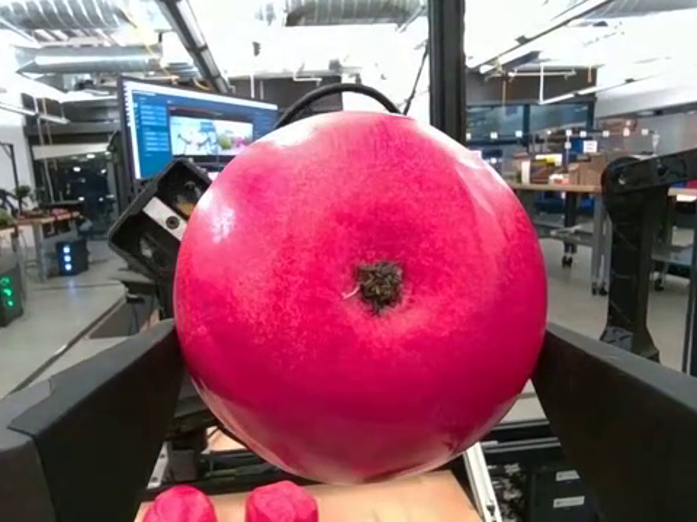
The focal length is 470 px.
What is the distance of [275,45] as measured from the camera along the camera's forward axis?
5.349 m

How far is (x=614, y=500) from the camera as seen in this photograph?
0.082 meters

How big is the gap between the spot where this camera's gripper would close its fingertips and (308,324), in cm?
3.0

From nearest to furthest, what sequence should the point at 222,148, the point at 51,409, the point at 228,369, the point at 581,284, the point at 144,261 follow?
the point at 51,409, the point at 228,369, the point at 144,261, the point at 222,148, the point at 581,284

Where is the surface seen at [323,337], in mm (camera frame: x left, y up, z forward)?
(5, -13, 82)

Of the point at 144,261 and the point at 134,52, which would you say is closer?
the point at 144,261

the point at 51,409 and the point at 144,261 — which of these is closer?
the point at 51,409

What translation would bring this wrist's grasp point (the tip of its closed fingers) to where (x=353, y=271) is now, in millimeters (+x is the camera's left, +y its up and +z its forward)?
(0, 18, -25)

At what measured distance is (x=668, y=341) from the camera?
11.316 feet

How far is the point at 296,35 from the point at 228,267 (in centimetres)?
587.4

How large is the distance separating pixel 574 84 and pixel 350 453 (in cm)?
695.6

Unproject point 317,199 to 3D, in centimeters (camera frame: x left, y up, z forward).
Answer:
(0.6, 1.1, 8.6)

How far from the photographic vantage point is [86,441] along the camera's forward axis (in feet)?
0.217

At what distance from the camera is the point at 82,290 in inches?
203.24

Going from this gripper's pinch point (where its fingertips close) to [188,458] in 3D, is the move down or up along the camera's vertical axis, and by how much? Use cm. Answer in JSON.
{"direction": "down", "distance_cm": 24.2}

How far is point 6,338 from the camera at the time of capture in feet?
12.283

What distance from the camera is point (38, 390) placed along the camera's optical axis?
2.67 inches

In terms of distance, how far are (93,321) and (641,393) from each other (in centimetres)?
474.6

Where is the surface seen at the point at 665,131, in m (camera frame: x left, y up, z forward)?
(-3.554, 1.463, 5.577)

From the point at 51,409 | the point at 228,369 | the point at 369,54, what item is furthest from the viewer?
the point at 369,54

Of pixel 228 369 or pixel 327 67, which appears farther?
pixel 327 67

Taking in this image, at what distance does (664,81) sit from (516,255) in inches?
275.82

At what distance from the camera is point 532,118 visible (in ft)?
20.059

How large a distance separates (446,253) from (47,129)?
6.528 metres

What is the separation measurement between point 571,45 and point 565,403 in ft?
22.513

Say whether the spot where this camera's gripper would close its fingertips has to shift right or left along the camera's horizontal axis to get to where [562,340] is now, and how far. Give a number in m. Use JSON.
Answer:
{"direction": "right", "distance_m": 0.041}

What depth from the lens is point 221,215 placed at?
0.291 feet
